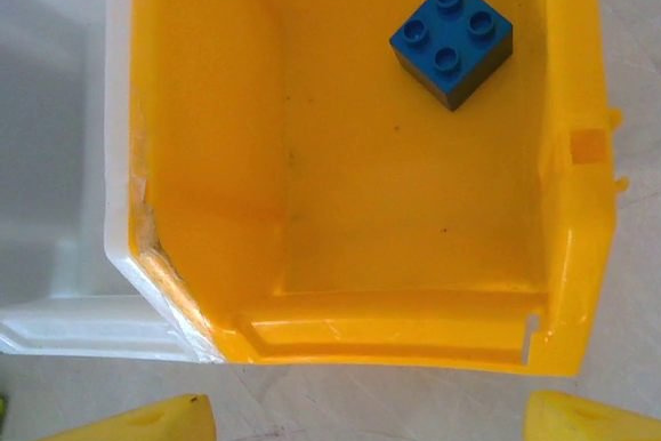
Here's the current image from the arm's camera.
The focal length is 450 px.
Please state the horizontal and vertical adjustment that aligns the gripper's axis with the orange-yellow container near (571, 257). 44 millimetres to the right and 28 millimetres up.
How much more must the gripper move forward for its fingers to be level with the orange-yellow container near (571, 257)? Around 18 millimetres.
